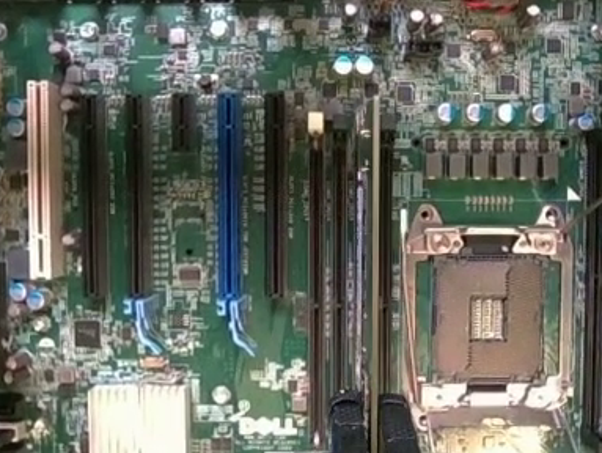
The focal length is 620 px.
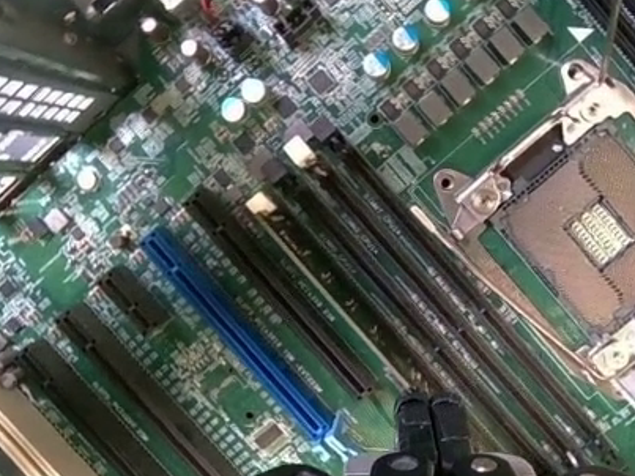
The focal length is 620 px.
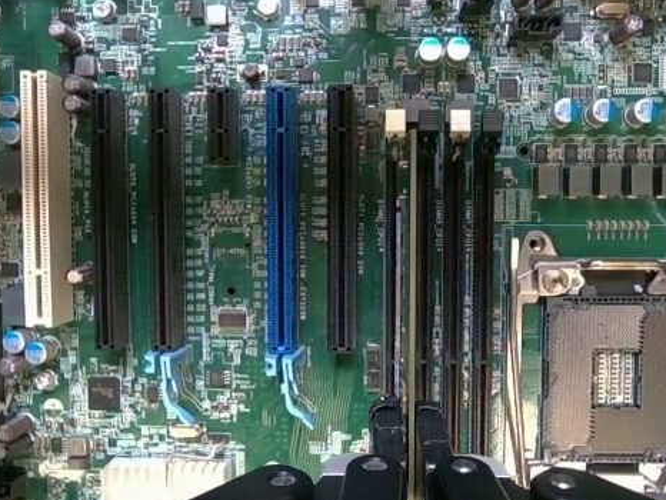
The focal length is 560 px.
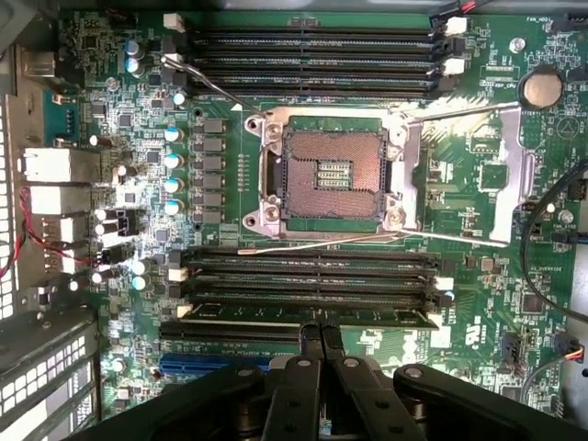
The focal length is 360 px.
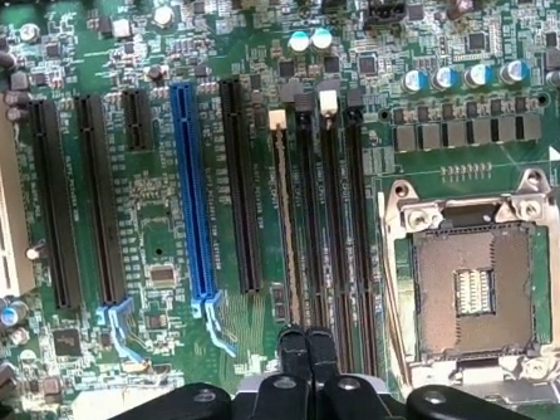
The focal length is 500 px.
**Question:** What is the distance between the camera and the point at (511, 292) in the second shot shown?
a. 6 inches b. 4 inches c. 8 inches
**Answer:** c

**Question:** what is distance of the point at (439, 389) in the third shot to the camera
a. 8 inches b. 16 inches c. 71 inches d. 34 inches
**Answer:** a

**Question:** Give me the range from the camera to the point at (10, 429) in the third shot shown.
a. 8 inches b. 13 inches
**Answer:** a

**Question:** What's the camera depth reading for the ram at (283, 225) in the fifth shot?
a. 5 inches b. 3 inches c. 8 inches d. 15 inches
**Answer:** c

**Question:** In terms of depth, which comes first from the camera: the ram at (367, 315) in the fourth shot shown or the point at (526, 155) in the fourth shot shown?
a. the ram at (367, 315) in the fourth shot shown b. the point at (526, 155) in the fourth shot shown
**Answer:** b

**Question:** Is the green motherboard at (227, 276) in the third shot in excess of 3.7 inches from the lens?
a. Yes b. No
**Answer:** a

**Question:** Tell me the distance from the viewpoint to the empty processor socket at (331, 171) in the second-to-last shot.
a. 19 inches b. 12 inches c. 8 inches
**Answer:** c

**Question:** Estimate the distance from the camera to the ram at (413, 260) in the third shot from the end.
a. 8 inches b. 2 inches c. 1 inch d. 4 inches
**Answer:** a

